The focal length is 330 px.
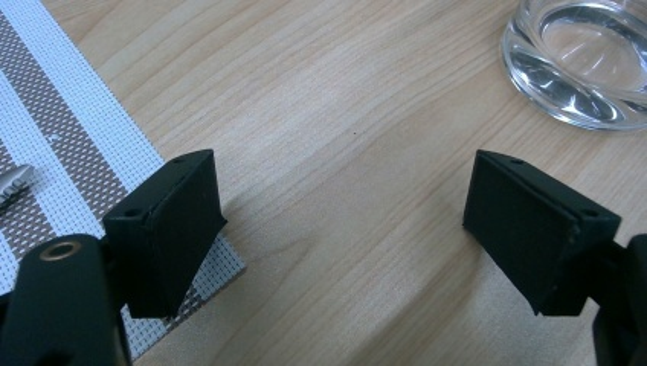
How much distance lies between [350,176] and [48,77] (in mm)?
145

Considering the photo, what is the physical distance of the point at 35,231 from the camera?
12.0 centimetres

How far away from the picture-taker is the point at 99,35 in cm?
16.1

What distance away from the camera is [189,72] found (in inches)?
6.01

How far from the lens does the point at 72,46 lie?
15.8 cm

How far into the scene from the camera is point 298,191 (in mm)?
129

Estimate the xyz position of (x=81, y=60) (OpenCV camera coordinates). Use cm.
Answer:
(-11.4, -5.8, 15.4)

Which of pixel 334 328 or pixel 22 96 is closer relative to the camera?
pixel 334 328

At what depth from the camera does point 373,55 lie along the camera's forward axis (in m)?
0.158

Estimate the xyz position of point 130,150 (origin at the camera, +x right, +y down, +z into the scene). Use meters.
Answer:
(-0.080, -0.014, 0.136)

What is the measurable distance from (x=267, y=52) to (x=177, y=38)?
4.5cm

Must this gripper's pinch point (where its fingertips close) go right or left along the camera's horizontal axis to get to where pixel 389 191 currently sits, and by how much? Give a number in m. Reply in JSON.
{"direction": "right", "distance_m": 0.021}

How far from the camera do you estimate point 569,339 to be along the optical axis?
110mm

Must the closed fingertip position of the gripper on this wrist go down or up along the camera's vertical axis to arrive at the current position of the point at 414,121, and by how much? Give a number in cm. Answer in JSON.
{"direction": "up", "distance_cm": 2.2}

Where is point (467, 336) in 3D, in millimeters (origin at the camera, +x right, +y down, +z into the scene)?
(48, 51, 110)

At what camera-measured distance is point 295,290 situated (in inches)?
4.51

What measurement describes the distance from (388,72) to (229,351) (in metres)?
0.131

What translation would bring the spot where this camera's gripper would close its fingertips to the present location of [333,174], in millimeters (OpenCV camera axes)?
(-1, 1, 25)

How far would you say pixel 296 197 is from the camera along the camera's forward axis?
12.8cm

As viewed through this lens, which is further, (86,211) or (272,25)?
(272,25)

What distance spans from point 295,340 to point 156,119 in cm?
10.7

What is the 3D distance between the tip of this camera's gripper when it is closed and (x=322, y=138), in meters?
0.035

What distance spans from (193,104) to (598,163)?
17.4 centimetres

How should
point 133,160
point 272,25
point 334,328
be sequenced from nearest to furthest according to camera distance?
point 334,328 → point 133,160 → point 272,25

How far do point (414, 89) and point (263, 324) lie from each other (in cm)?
11.6

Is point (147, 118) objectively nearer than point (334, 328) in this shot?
No

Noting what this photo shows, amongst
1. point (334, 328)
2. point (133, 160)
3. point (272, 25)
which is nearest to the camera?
point (334, 328)
